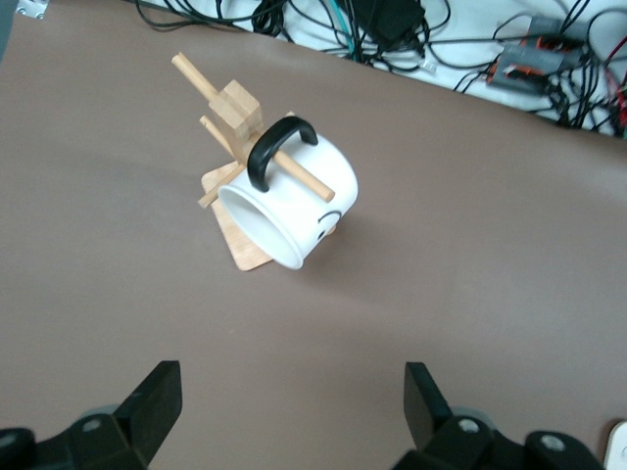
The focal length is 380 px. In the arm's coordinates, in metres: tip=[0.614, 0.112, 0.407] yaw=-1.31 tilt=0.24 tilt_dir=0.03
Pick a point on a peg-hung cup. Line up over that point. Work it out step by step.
Peg-hung cup: at (289, 203)
Spot straight below the gripper: (296, 319)
Gap right in the picture ~ -0.004 m
Gap up in the picture ~ 0.107 m
Picture right, in the arm's axes = (cos(yaw), sin(yaw)) = (cos(-1.31), sin(-1.31)) = (0.258, -0.966)
Picture up, in the arm's axes = (-sin(yaw), cos(yaw)) = (0.966, 0.258)
Move = gap right * picture right + gap up * picture up = -0.004 * (0.258, -0.966) + 0.107 * (0.966, 0.258) = (0.102, 0.031) m
Target = tip + move = (0.614, 0.112) + (0.102, 0.031) = (0.716, 0.143) m
Length of the move = sqrt(0.102**2 + 0.031**2) = 0.107 m
Lined up already (within 0.02 m)? 0.107 >= 0.02, so no
